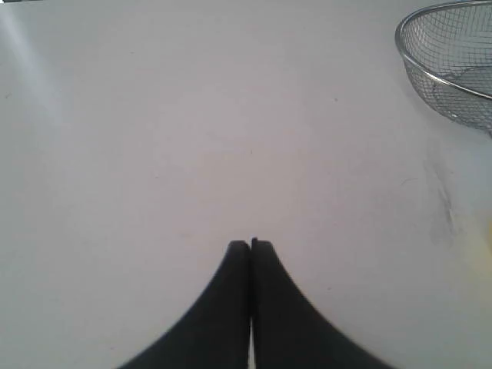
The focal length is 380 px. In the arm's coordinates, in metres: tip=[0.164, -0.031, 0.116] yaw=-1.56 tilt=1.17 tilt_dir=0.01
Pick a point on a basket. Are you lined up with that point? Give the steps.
Basket: at (443, 40)
Where the gripper would land, going straight down: below the picture
Gap right in the picture ≈ 0.217 m
Gap up in the picture ≈ 0.338 m
Picture right, in the arm's axes = (cos(yaw), sin(yaw)) = (cos(-1.56), sin(-1.56)) = (0.011, -1.000)
Picture up, in the arm's axes = (-sin(yaw), cos(yaw)) = (1.000, 0.011)
Move = gap right × picture right + gap up × picture up = 0.217 × (0.011, -1.000) + 0.338 × (1.000, 0.011) = (0.340, -0.213) m
Target = tip + move = (0.164, -0.031) + (0.340, -0.213) = (0.504, -0.244) m
Distance to move = √(0.340² + (-0.213)²) = 0.401 m
Lined up (within 0.02 m)? 0.401 ≥ 0.02, so no
